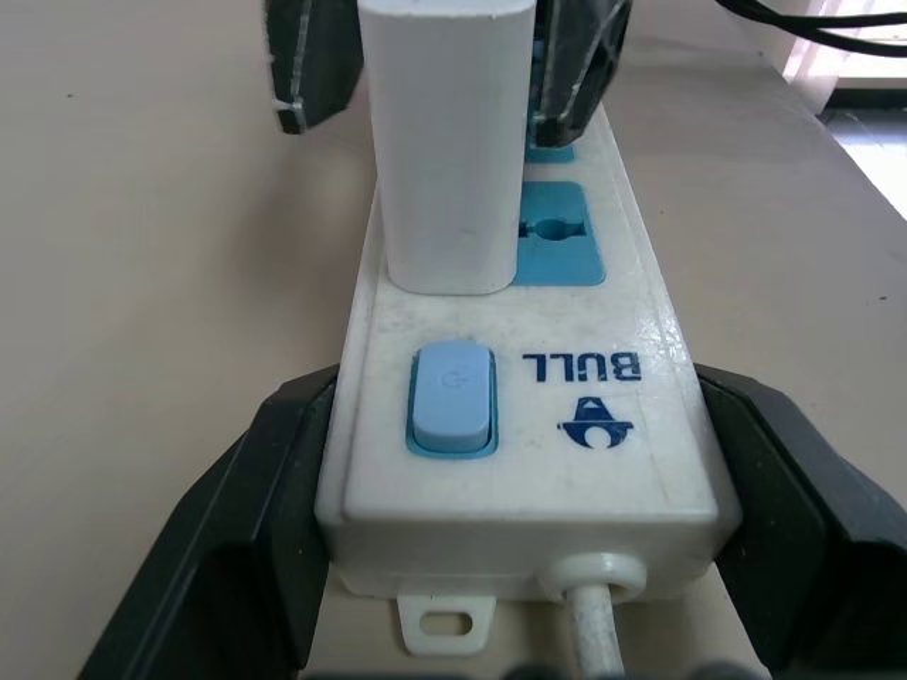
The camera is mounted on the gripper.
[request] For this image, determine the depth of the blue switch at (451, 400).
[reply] 8 centimeters
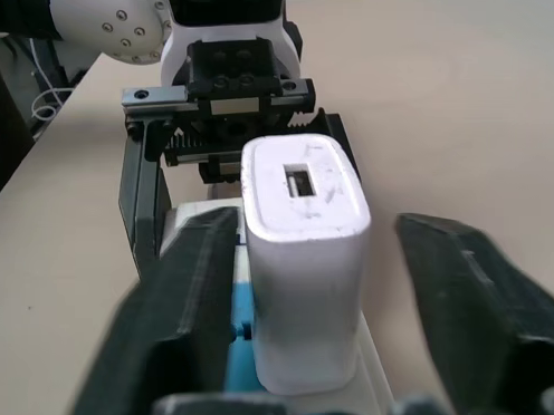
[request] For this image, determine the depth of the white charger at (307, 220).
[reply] 8 centimeters
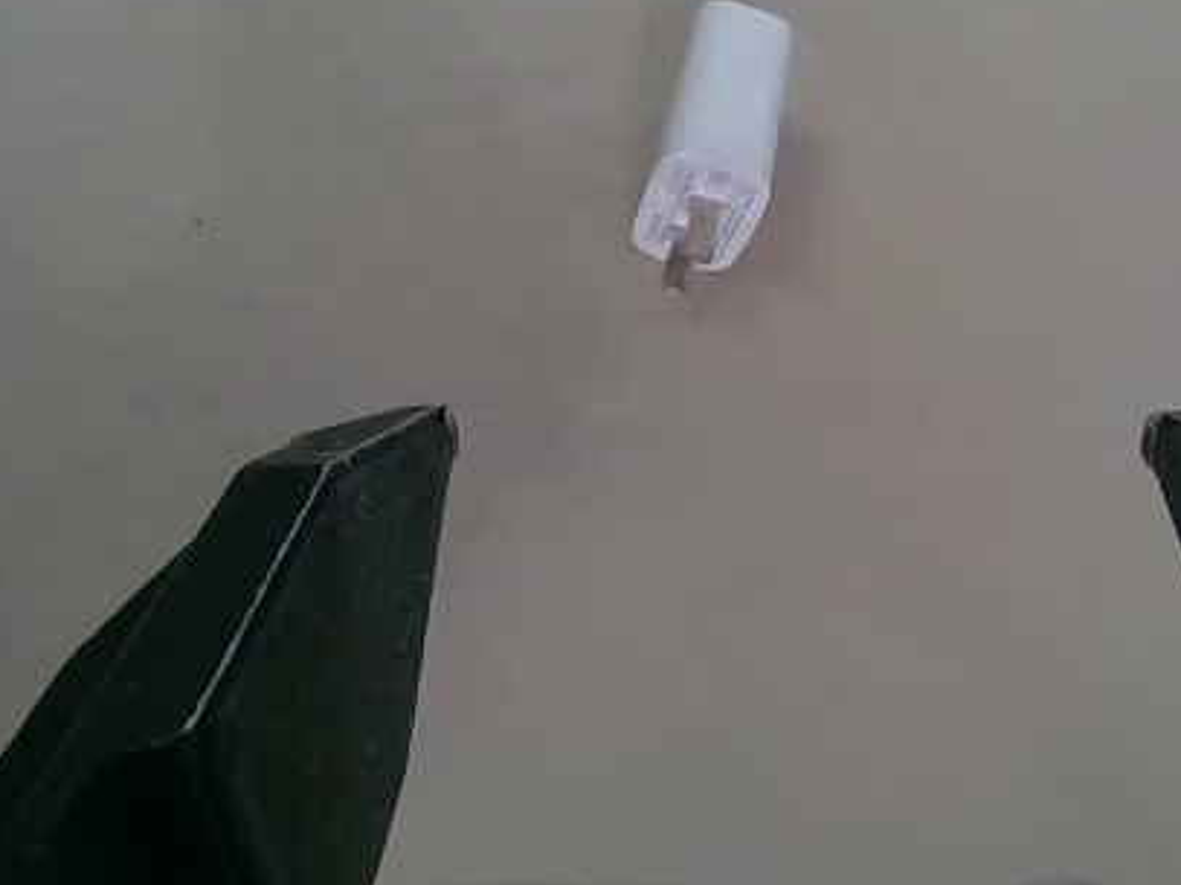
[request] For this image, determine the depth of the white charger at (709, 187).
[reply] 24 centimeters
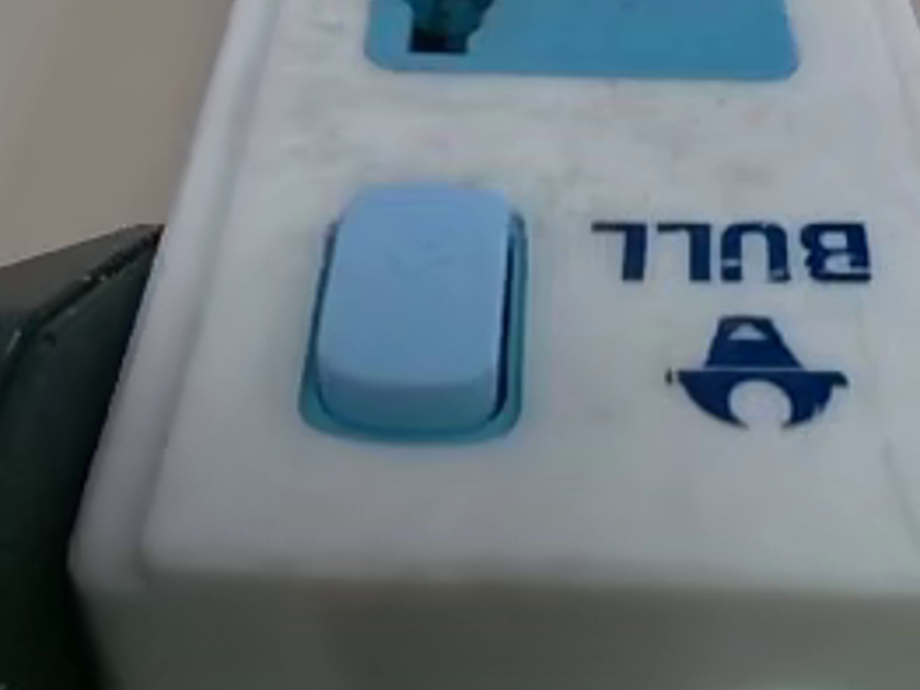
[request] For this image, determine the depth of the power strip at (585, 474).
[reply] 7 centimeters
